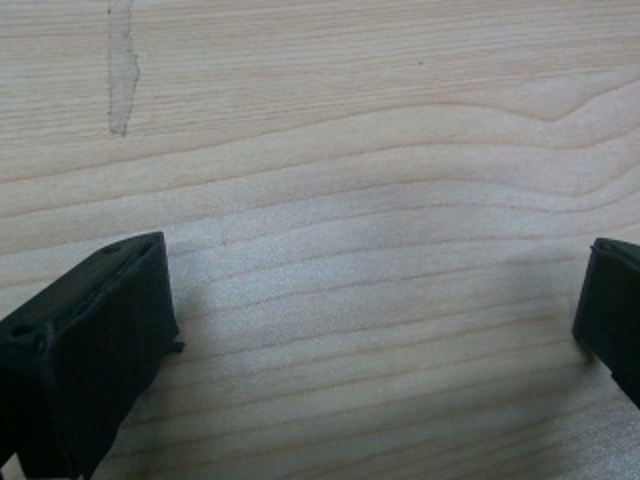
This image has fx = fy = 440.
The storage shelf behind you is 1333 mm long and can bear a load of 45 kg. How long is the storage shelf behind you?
The storage shelf behind me is 1333 mm long.
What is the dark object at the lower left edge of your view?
It is one of my gripper's fingers.
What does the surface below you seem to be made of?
It seems to be made of wood, or something with a wood-grain finish.
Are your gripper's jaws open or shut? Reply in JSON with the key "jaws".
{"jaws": "open"}
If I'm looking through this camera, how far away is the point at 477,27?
approx. 130 millimetres
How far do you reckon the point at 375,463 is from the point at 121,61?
approx. 120 millimetres
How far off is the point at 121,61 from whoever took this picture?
approx. 121 millimetres
